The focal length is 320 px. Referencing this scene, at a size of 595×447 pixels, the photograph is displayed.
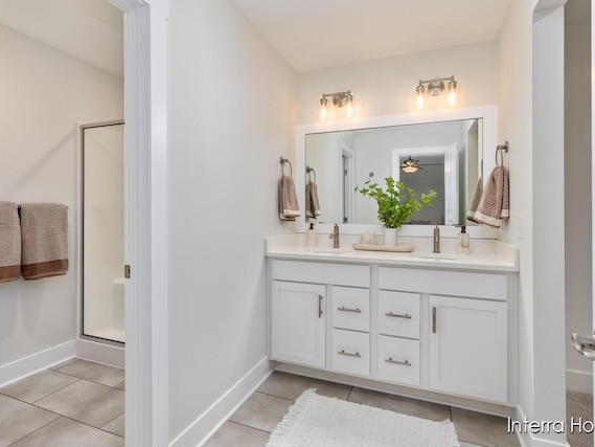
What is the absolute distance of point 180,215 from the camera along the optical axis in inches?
62.7

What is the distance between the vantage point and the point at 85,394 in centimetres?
219

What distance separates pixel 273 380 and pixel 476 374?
4.36 ft

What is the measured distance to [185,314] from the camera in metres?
1.63

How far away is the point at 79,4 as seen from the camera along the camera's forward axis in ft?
6.78

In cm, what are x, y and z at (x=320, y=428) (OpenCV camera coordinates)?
(13, 113, 178)

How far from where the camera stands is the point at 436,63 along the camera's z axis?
2.45 m

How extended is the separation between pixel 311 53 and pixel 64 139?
2.12 metres

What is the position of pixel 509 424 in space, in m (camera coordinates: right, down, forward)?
(1.19, 1.13, 1.77)

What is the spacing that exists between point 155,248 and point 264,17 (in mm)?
1657

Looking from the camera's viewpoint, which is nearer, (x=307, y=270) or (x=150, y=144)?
(x=150, y=144)

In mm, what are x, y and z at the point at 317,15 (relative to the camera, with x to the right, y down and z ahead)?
(131, -1339, 2083)

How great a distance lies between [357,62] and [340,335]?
85.3 inches

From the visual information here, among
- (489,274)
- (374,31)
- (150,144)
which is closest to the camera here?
(150,144)

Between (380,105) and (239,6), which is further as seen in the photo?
(380,105)

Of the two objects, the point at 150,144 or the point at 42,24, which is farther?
the point at 42,24

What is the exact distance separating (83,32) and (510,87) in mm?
2921

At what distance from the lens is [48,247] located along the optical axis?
2552 millimetres

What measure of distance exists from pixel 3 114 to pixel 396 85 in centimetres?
289

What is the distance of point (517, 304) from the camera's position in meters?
1.75

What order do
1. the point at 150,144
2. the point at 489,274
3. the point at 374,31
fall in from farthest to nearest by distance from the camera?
1. the point at 374,31
2. the point at 489,274
3. the point at 150,144

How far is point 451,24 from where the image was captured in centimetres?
213

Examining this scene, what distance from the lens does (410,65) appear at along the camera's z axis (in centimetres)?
252
